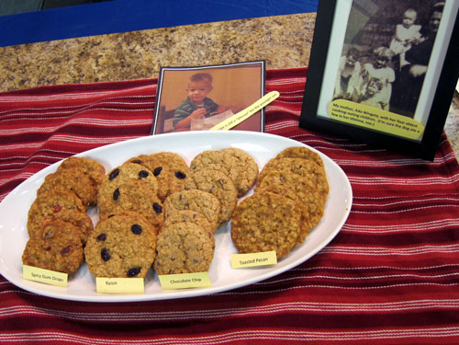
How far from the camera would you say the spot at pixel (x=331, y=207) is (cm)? About 69.3 cm
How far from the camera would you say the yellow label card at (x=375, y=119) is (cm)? About 75.3 cm
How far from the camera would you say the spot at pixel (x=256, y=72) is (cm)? About 90.9 cm
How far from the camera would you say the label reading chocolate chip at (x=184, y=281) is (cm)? About 63.1 cm
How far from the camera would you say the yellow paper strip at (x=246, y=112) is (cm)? About 84.7 cm
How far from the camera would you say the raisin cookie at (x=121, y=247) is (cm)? About 64.3 cm
